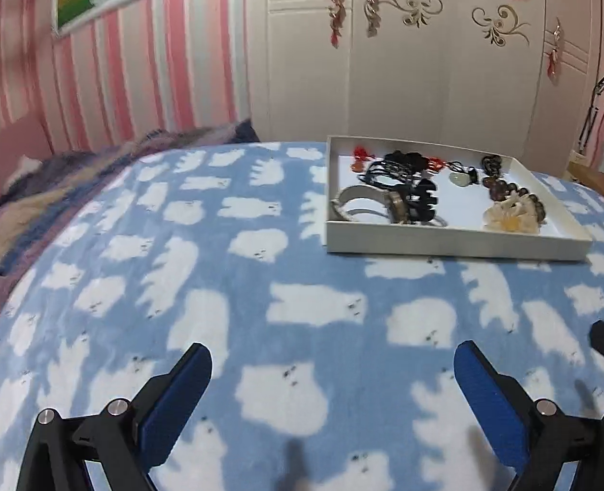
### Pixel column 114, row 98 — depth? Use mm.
1638 mm

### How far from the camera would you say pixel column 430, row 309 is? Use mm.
216 mm

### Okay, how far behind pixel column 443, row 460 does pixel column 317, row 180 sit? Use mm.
266 mm

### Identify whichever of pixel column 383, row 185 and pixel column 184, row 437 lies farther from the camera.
Pixel column 383, row 185

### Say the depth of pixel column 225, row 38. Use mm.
1392 mm

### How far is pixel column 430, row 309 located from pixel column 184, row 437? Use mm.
201 mm

